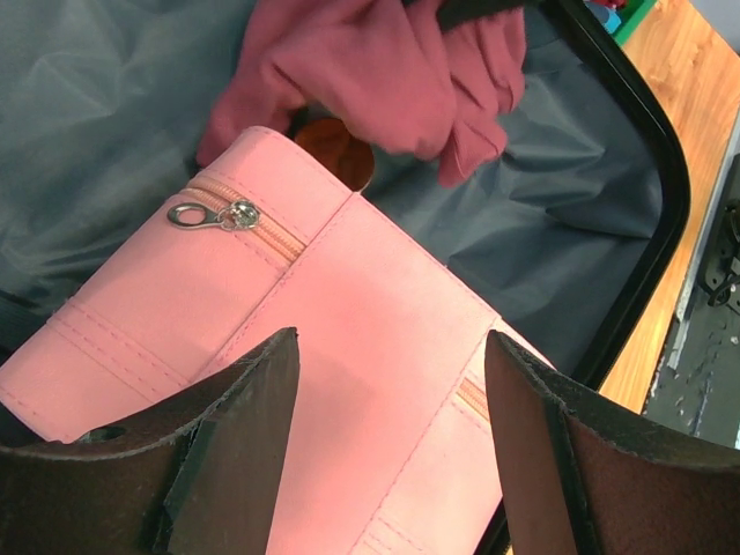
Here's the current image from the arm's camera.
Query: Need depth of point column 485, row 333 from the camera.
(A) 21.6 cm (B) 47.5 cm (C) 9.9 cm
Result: (A) 21.6 cm
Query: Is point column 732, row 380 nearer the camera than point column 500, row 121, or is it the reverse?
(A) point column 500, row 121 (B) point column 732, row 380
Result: (A) point column 500, row 121
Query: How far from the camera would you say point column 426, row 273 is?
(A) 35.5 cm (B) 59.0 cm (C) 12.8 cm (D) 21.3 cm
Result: (D) 21.3 cm
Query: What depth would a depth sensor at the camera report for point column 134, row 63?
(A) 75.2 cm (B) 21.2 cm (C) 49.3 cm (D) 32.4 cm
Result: (D) 32.4 cm
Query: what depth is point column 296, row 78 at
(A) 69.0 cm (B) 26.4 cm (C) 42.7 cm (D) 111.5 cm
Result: (B) 26.4 cm
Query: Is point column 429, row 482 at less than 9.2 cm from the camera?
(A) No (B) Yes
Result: (A) No
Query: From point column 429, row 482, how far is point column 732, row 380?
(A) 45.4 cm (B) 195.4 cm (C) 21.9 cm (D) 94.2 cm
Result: (A) 45.4 cm
